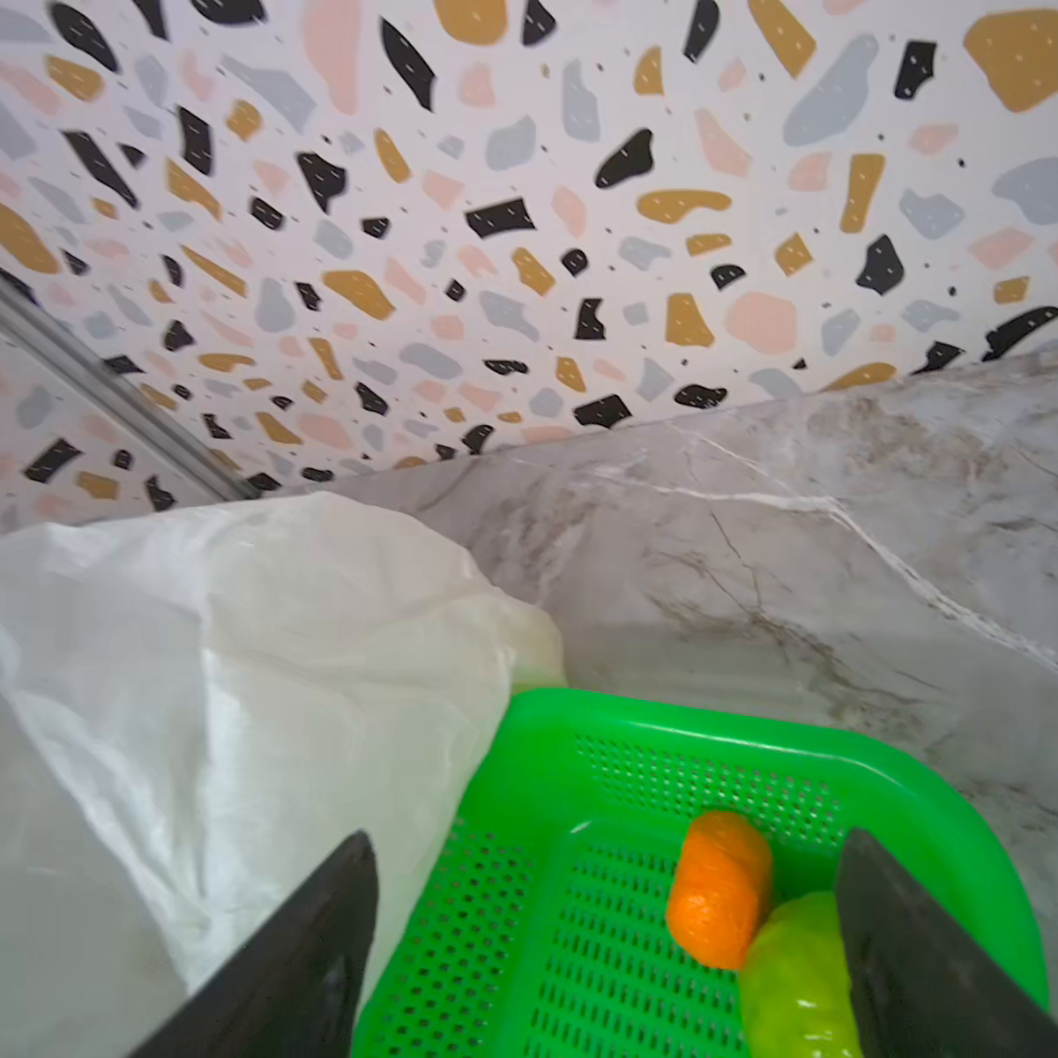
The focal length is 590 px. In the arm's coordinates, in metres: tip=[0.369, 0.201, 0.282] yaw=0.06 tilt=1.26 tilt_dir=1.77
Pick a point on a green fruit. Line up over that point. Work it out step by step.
Green fruit: at (793, 982)
Where the gripper would land: (808, 1015)
Error right in the image ≈ -0.003 m
Error up in the image ≈ 0.009 m
Image right, in the arm's axes = (cos(yaw), sin(yaw)) = (cos(0.06), sin(0.06)) = (0.998, 0.060)
Image up, in the arm's axes = (-sin(yaw), cos(yaw)) = (-0.060, 0.998)
Move = error right · image right + error up · image up = -0.003 · (0.998, 0.060) + 0.009 · (-0.060, 0.998) = (-0.004, 0.009) m
Goal = tip + move = (0.369, 0.201) + (-0.004, 0.009) = (0.365, 0.210) m
Length of the move = √((-0.004)² + 0.009²) = 0.010 m
Lined up to begin with (within 0.02 m)? 0.010 < 0.02, so yes
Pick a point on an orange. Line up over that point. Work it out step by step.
Orange: at (722, 883)
Where the gripper would land: (808, 1015)
Error right in the image ≈ -0.030 m
Error up in the image ≈ 0.047 m
Image right, in the arm's axes = (cos(yaw), sin(yaw)) = (cos(0.06), sin(0.06)) = (0.998, 0.060)
Image up, in the arm's axes = (-sin(yaw), cos(yaw)) = (-0.060, 0.998)
Move = error right · image right + error up · image up = -0.030 · (0.998, 0.060) + 0.047 · (-0.060, 0.998) = (-0.033, 0.045) m
Goal = tip + move = (0.369, 0.201) + (-0.033, 0.045) = (0.336, 0.246) m
Length of the move = √((-0.033)² + 0.045²) = 0.056 m
Lined up to begin with (within 0.02 m)? 0.056 ≥ 0.02, so no
